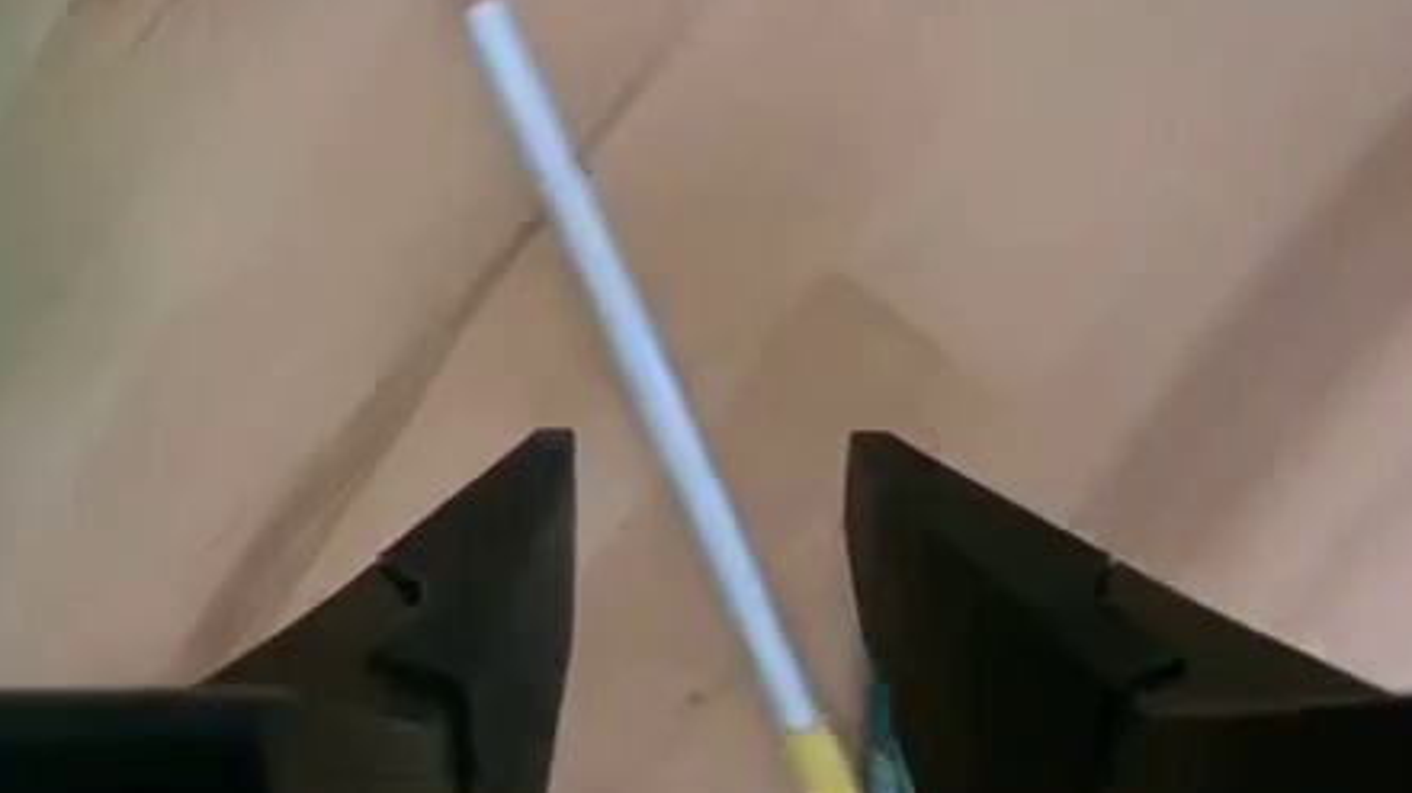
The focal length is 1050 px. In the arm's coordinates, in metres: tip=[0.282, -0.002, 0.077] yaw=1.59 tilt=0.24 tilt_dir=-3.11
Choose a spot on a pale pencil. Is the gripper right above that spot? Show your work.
Pale pencil: at (633, 383)
Spot straight below the gripper: (679, 339)
Offset right in the picture ≈ -0.008 m
Offset up in the picture ≈ -0.008 m
Picture right, in the arm's axes = (cos(yaw), sin(yaw)) = (cos(1.59), sin(1.59)) = (-0.019, 1.000)
Picture up, in the arm's axes = (-sin(yaw), cos(yaw)) = (-1.000, -0.019)
Move = offset right × picture right + offset up × picture up = -0.008 × (-0.019, 1.000) + (-0.008) × (-1.000, -0.019) = (0.008, -0.008) m
Target = tip + move = (0.282, -0.002) + (0.008, -0.008) = (0.290, -0.010) m
Length of the move = √(0.008² + (-0.008)²) = 0.011 m
Lined up (within 0.02 m)? 0.011 < 0.02, so yes
